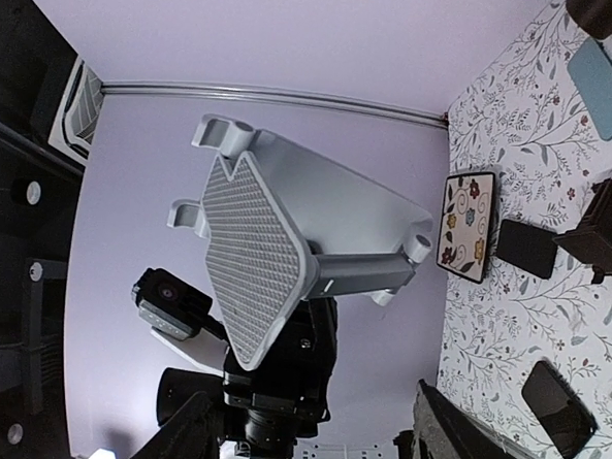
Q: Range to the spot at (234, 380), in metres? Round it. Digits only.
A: 0.20
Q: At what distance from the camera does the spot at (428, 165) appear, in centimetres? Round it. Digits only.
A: 88
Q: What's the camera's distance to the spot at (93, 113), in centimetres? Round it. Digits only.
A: 237
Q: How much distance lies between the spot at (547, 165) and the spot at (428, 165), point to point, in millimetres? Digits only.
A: 439
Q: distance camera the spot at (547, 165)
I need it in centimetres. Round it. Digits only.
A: 45
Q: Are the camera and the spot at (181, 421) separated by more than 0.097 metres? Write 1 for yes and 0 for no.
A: 0
